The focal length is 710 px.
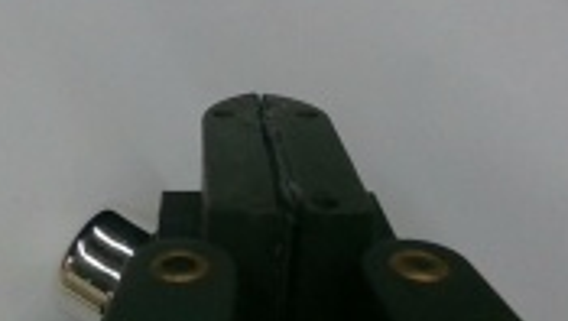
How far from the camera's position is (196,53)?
144mm

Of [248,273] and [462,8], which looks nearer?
[248,273]

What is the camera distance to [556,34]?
157mm

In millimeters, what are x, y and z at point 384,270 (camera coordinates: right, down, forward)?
(10, 11, 74)

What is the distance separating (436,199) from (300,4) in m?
0.05

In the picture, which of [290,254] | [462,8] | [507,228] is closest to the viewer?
[290,254]

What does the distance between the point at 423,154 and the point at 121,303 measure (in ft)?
0.29

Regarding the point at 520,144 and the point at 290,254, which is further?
the point at 520,144

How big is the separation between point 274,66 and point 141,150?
0.108 ft

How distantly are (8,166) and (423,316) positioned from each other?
89 mm

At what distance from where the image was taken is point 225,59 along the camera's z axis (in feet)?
0.47

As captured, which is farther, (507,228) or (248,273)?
(507,228)

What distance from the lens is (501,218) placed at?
0.447ft

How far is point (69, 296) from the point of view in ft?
0.39

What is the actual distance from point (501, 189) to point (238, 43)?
0.06m

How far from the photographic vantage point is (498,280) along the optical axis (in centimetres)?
13.1

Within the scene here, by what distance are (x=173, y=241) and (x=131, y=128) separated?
65 mm

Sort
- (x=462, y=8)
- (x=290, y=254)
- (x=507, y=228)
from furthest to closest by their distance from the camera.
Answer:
(x=462, y=8), (x=507, y=228), (x=290, y=254)

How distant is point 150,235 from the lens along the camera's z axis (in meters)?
0.12

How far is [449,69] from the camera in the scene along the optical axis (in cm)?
15.0

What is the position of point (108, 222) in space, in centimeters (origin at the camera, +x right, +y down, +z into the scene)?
(-3.1, 1.1, 12.3)

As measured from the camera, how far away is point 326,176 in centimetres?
8.3

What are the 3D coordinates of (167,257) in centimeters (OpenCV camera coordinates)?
(-1.2, 1.0, 7.2)
